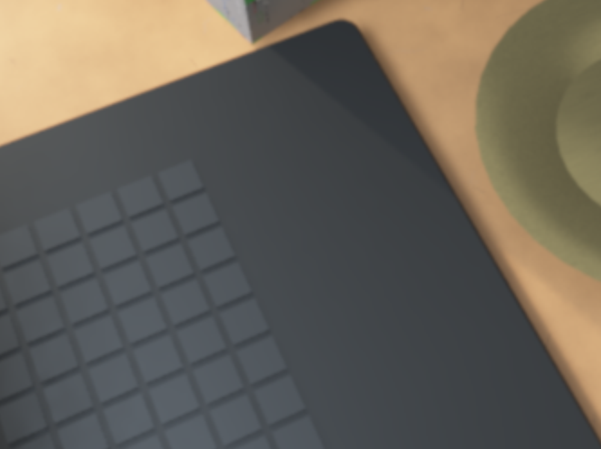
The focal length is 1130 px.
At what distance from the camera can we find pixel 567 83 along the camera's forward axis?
21.03 inches

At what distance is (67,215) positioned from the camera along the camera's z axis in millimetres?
510

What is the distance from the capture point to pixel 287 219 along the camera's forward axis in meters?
0.502

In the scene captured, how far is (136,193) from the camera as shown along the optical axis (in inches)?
20.17

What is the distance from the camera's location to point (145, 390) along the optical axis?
469 mm

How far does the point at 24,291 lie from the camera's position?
0.494m

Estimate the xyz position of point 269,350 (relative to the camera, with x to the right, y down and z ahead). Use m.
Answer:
(-0.012, 0.052, 0.472)

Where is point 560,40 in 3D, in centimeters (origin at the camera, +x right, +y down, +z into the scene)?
(12.6, -8.9, 53.9)

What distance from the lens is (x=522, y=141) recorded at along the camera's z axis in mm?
513

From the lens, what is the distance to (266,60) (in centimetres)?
54.4

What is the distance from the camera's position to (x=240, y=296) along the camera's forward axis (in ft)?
1.590
